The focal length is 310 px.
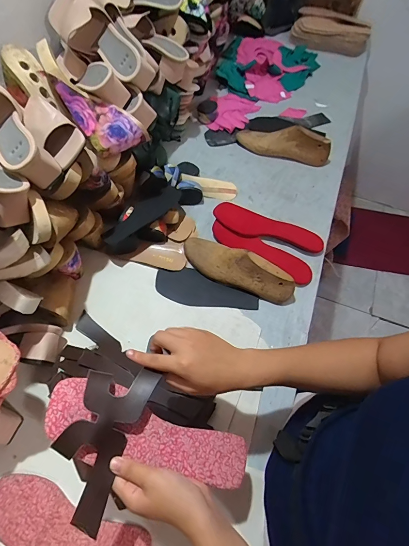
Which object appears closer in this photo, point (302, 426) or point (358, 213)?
point (302, 426)

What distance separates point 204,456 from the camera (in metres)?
0.378

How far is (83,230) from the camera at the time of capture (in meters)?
0.562

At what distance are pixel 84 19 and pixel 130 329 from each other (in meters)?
0.554

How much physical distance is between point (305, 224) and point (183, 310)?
343 millimetres

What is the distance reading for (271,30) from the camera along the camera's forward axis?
46.44 inches

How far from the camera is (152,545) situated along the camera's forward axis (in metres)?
0.431

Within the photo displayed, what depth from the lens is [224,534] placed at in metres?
0.315

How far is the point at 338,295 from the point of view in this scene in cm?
149.4

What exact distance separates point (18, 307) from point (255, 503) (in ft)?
1.454

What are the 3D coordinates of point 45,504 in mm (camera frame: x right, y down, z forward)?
(-229, 334, 453)

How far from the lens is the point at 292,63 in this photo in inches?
41.79

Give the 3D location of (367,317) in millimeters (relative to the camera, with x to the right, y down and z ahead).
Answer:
(756, 208, 1459)

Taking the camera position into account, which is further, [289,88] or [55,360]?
[289,88]

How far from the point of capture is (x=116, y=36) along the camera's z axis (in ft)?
1.880

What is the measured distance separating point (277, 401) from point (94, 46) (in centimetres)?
73.5

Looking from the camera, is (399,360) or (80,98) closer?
(399,360)

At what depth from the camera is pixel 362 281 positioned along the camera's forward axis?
1.544 m

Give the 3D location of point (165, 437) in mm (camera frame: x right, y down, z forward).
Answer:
(-46, 195, 374)

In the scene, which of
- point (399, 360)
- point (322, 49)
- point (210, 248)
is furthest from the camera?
point (322, 49)

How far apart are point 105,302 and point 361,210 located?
1696mm

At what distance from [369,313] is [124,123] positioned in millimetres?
1357

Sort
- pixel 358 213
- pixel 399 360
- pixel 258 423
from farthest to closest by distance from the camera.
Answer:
pixel 358 213, pixel 258 423, pixel 399 360
